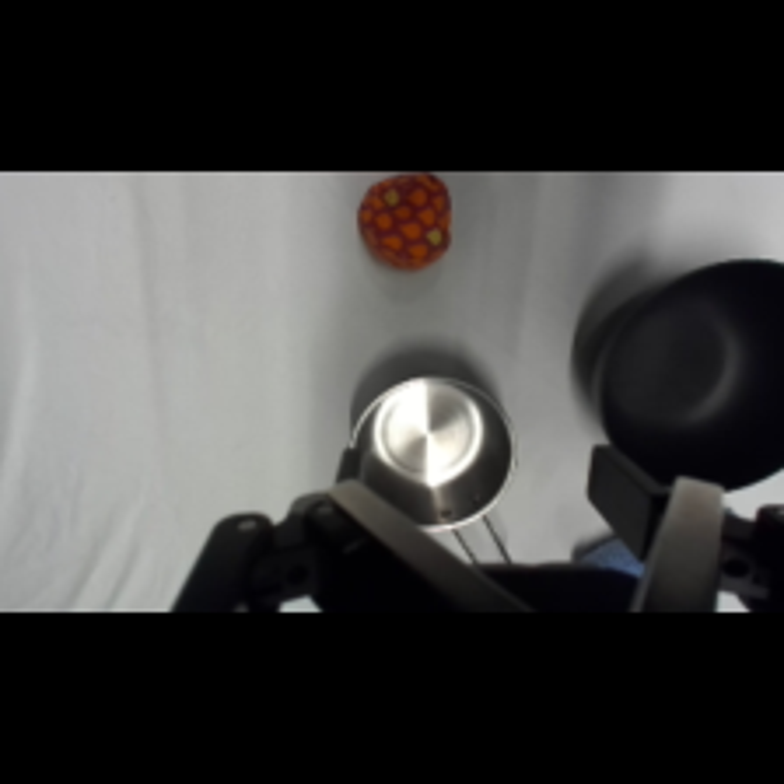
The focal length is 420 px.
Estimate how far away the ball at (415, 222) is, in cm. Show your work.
Actual size: about 6.3 cm
Edges: (358, 222), (449, 222)
Size in pixels = 449 - 358 = 91 px
Distance from the camera = focal length * actual size / size in pixels = 420 * 6.3 / 91 = 29.1 cm
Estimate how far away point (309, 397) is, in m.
0.371
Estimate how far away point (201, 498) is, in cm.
39.7
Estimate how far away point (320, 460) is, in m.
0.387
